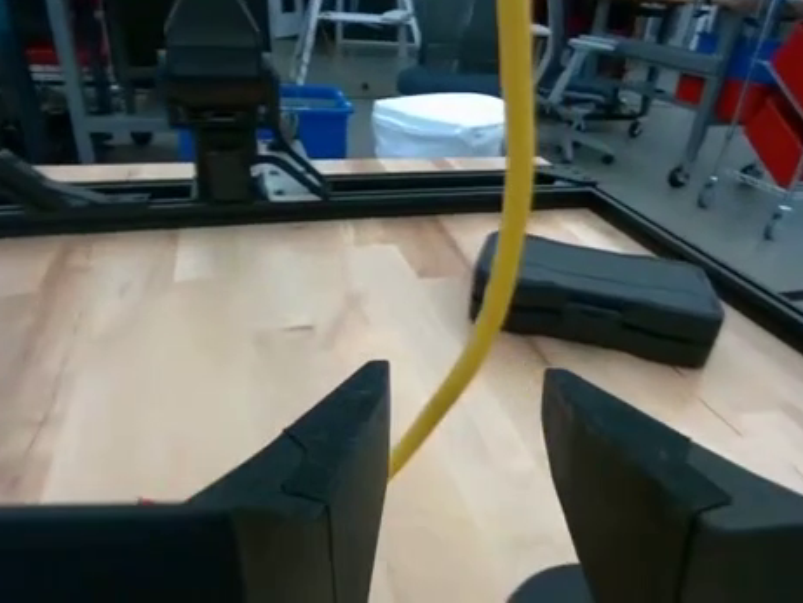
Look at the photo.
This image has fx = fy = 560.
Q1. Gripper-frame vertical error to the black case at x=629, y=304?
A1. Down: 0.073 m

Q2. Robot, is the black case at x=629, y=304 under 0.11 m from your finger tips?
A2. No

